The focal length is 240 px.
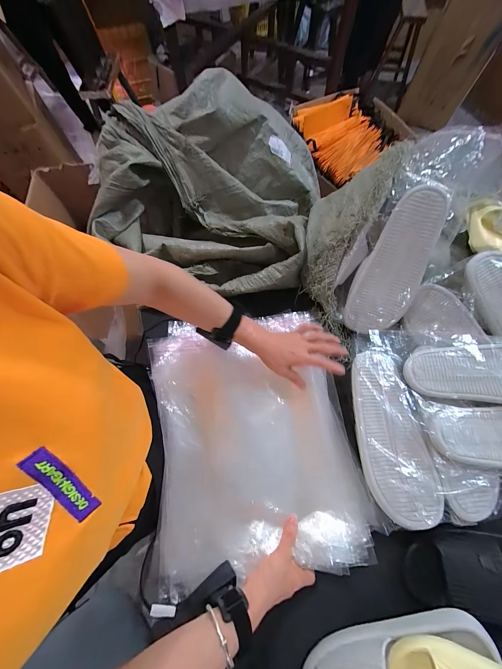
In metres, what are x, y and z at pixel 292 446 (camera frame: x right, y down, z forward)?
(0.076, 0.202, 0.438)

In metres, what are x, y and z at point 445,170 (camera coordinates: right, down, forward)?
(0.322, -0.272, 0.401)

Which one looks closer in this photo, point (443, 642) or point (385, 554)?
point (443, 642)

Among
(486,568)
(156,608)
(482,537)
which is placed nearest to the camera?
(156,608)

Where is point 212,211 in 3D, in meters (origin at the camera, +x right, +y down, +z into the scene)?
(-0.099, -0.319, 0.630)

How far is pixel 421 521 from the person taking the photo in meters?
0.383

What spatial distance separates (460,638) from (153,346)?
0.643 metres

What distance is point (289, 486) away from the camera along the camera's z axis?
0.424 metres

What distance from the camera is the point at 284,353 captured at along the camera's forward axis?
1.333 ft

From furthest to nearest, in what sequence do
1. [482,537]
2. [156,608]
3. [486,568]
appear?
[482,537]
[486,568]
[156,608]

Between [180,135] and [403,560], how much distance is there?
37.93 inches

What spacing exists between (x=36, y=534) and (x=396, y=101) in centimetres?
292.8

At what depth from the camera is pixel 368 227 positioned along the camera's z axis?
46.6 centimetres

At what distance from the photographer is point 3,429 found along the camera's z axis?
14.3cm

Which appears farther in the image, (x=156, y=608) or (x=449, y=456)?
(x=449, y=456)

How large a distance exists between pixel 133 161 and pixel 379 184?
0.505 metres

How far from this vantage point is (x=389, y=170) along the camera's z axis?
1.392 feet

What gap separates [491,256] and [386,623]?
64.3 centimetres

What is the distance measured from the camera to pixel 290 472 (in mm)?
428

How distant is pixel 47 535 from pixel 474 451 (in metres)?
0.554

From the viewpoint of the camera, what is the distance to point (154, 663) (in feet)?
0.804

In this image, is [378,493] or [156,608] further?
[378,493]

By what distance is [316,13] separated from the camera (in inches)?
59.88
